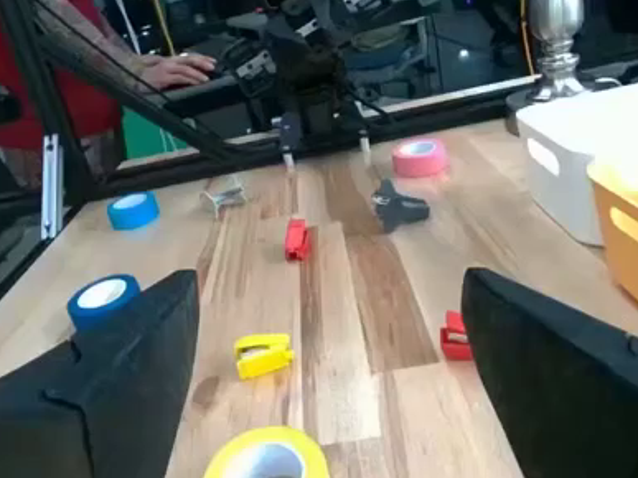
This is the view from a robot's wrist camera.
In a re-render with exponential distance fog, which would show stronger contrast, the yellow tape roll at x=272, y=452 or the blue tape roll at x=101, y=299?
The yellow tape roll
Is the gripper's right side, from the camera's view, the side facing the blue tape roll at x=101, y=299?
No
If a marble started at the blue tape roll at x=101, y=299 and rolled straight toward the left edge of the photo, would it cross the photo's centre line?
No
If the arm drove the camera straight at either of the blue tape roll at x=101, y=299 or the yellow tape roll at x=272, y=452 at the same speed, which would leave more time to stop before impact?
The blue tape roll
